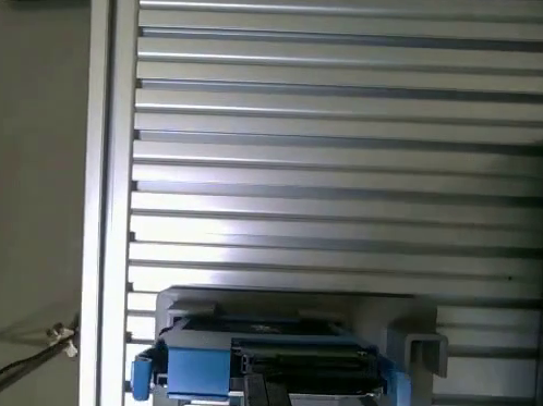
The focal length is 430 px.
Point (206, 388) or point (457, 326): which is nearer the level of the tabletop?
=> point (457, 326)
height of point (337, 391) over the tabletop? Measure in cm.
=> 15.8 centimetres
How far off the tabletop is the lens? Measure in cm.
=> 34.2 centimetres
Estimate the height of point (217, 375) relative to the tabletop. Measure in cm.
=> 16.1 centimetres
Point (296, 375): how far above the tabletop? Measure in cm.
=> 15.8 centimetres
